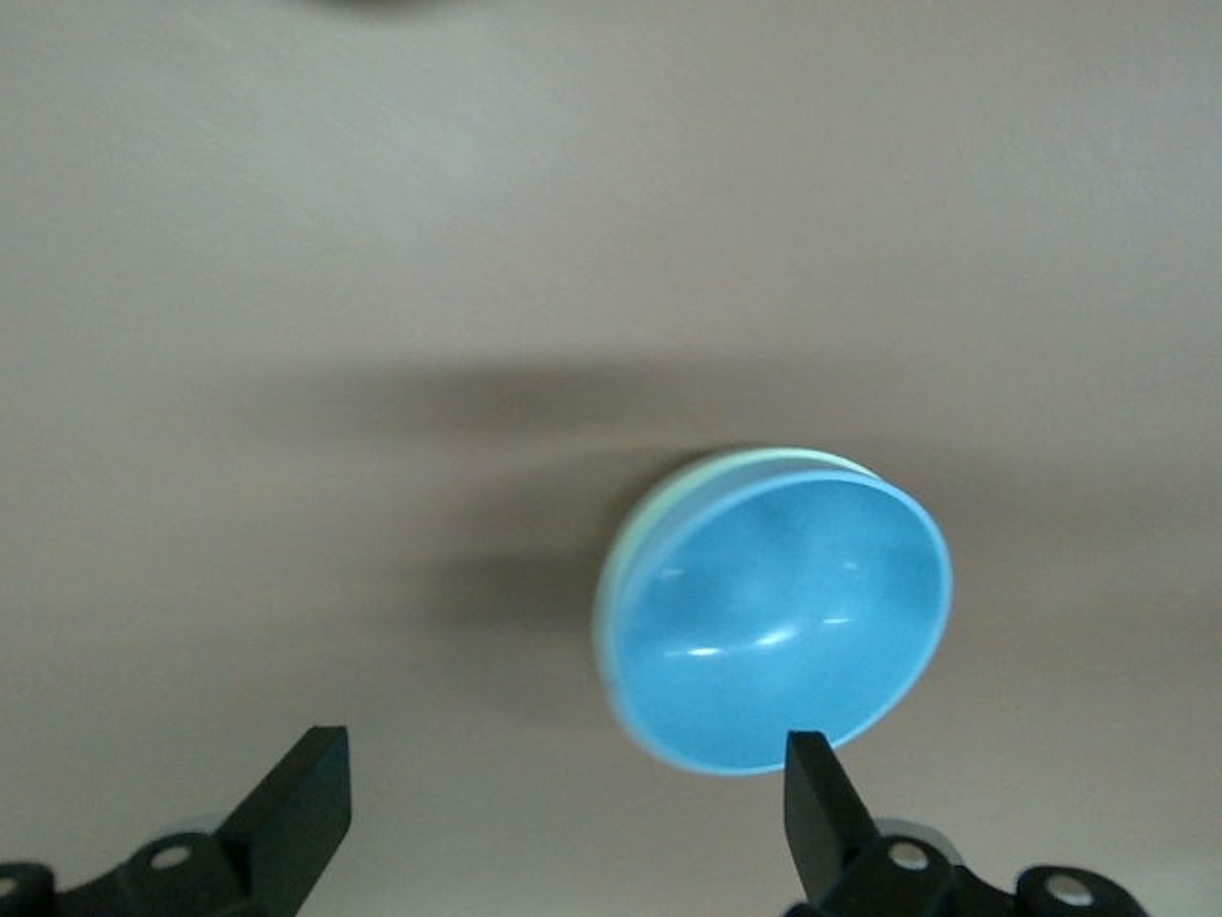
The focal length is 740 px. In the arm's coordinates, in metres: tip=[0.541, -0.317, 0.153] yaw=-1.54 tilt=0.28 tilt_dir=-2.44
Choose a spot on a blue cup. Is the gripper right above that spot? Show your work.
Blue cup: at (774, 600)
Going straight down, the gripper lands at: (525, 503)
Offset right in the image ≈ 0.108 m
Offset up in the image ≈ -0.051 m
Image right, in the arm's axes = (cos(yaw), sin(yaw)) = (cos(-1.54), sin(-1.54)) = (0.031, -1.000)
Image up, in the arm's axes = (-sin(yaw), cos(yaw)) = (1.000, 0.031)
Move = offset right * image right + offset up * image up = 0.108 * (0.031, -1.000) + (-0.051) * (1.000, 0.031) = (-0.048, -0.110) m
New position = tip + move = (0.541, -0.317) + (-0.048, -0.110) = (0.493, -0.427) m
Distance to move = sqrt((-0.048)^2 + (-0.110)^2) = 0.120 m
Lined up (within 0.02 m)? 0.120 >= 0.02, so no
